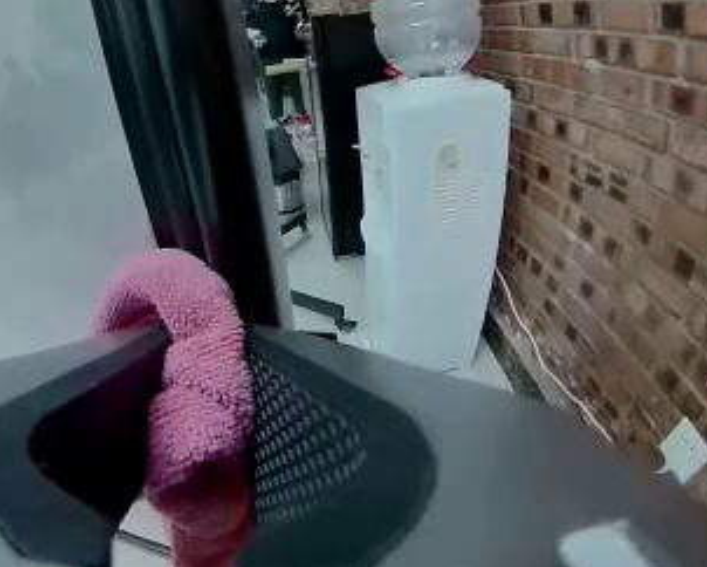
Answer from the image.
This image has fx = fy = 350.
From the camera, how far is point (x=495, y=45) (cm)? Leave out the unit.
79.9
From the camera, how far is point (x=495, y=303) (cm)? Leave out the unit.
124.1
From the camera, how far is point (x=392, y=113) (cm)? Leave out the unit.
66.8
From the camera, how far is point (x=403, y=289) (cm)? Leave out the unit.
98.1
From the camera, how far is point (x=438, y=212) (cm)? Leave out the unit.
84.0
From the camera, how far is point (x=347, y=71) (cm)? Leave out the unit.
116.1
